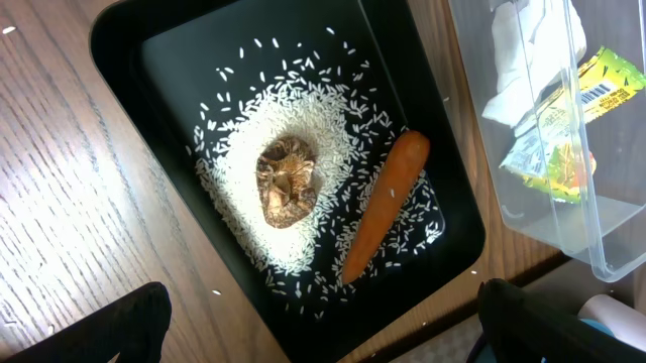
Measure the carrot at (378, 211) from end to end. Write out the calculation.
Actual size ≈ 13.4 cm
Opposite edges: (342, 280), (420, 133)
Size in pixels = √((420 − 342)² + (280 − 133)²) = 166 px
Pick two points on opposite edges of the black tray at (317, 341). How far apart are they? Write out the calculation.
Actual size ≈ 19.6 cm
Opposite edges: (189, 206), (423, 52)
Size in pixels = √((423 − 189)² + (206 − 52)²) = 280 px
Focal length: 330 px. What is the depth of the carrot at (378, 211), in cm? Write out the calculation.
Distance = focal length × actual size / size in pixels = 330 × 13.4 / 166 = 26.6 cm
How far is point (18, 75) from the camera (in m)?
0.19
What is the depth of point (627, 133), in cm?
35.0
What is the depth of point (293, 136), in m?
0.24
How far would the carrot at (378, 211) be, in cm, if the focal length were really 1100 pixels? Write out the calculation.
Distance = focal length × actual size / size in pixels = 1100 × 13.4 / 166 = 88.8 cm
